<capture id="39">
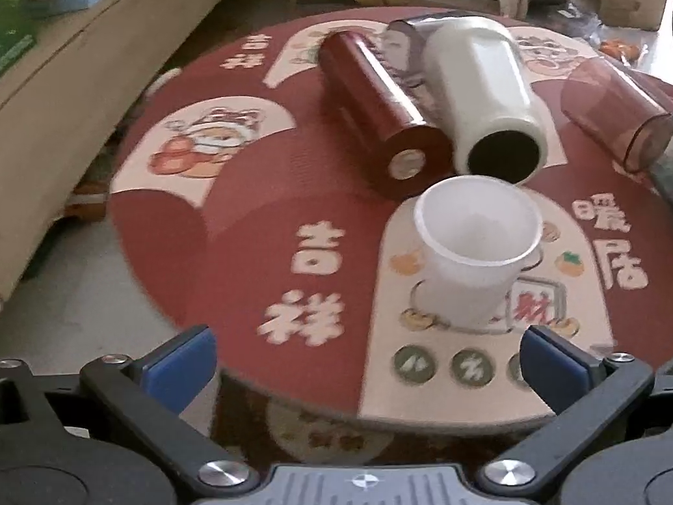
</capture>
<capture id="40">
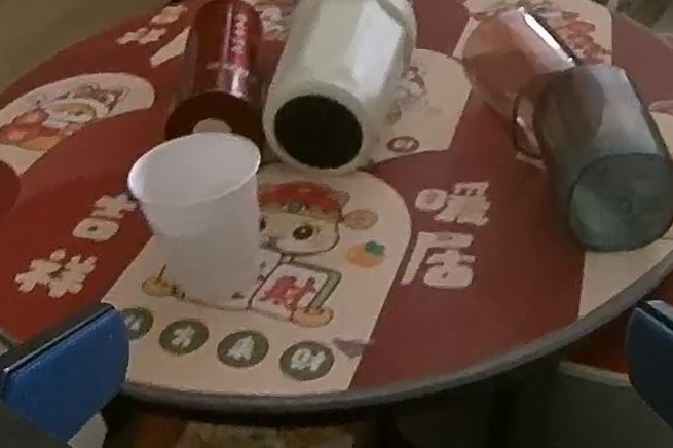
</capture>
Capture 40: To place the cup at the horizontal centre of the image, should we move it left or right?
right
